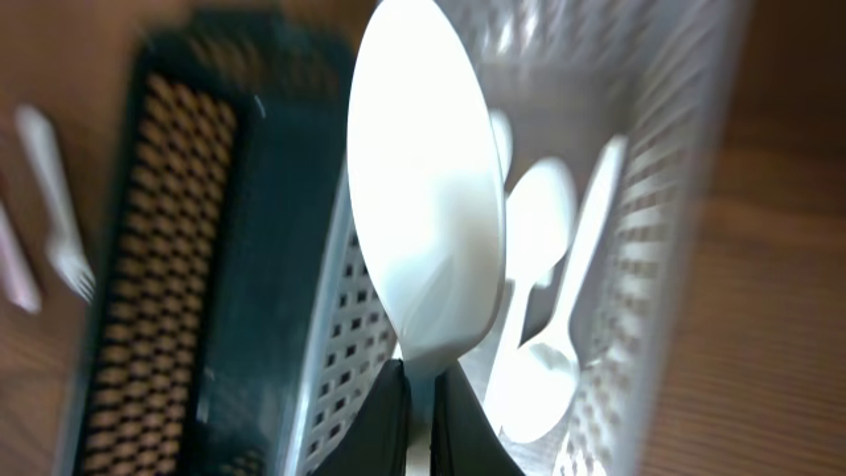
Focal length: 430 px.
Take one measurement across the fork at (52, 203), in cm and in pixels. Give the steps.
True size ≈ 15.9 cm
Edges: (25, 104), (78, 294)
Size in the image = √((78 - 25)² + (294 - 104)²) = 197 px
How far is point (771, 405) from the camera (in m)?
0.199
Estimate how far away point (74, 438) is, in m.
0.214
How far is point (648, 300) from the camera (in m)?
0.213
